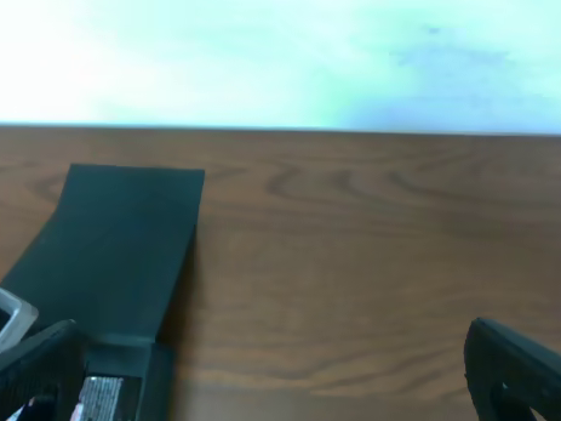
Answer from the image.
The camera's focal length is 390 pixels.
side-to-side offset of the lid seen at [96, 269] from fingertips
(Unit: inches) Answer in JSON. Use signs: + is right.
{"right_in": -8.1}
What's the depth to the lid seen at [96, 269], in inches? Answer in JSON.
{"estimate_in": 18.1}
